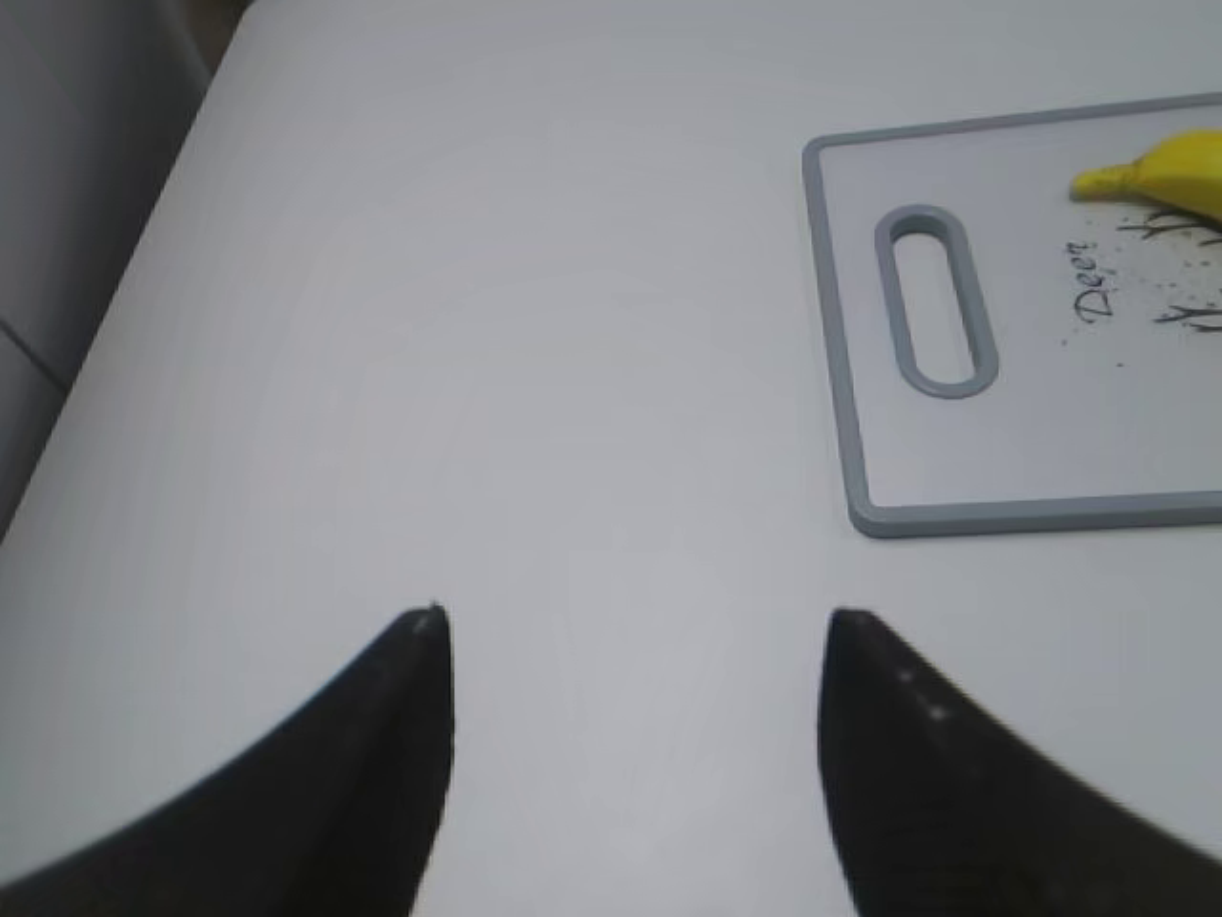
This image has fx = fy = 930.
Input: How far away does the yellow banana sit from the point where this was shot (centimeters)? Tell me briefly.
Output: The camera sees the yellow banana at a depth of 41.3 cm.
